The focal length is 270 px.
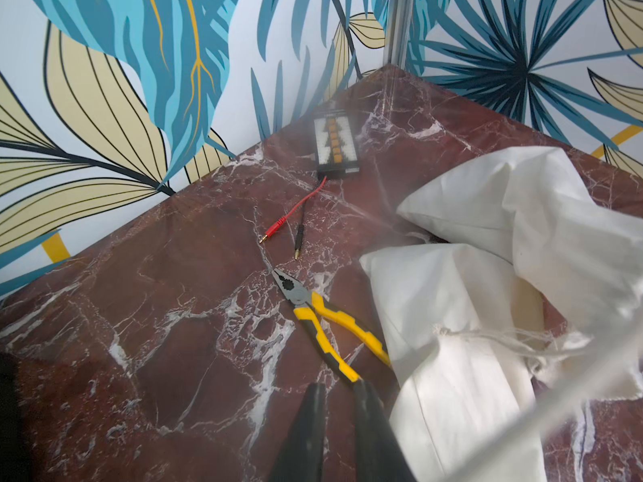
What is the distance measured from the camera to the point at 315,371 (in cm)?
27.6

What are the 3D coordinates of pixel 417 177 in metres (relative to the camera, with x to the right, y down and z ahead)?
(0.148, -0.091, 0.406)

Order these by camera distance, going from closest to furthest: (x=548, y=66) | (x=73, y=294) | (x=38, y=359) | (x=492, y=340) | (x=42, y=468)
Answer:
(x=492, y=340)
(x=42, y=468)
(x=38, y=359)
(x=73, y=294)
(x=548, y=66)

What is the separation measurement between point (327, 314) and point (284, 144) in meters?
0.293

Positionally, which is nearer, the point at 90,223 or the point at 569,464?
the point at 569,464

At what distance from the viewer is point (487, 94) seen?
1.718 ft

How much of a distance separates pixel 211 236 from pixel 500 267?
13.34 inches

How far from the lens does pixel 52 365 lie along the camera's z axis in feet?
0.995

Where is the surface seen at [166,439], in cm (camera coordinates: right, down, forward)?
(-14.1, 17.0, 25.8)

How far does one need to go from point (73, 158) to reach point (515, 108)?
27.48 inches

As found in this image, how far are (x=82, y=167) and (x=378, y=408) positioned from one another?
418mm

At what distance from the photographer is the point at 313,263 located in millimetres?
342

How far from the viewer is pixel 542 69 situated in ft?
1.428

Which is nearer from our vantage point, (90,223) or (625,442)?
(625,442)

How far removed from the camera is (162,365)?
0.293 m

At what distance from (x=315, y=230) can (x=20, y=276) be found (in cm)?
36.4

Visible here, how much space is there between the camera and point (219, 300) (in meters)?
0.326

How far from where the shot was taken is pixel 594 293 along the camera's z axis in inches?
4.28

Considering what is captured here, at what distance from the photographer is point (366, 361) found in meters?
0.278

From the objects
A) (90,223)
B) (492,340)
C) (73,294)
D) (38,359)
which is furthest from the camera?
(90,223)

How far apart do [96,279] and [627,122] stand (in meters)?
0.791

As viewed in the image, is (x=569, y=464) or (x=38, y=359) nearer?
(x=569, y=464)

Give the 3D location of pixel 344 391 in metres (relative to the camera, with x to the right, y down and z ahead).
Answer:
(0.024, 0.138, 0.265)
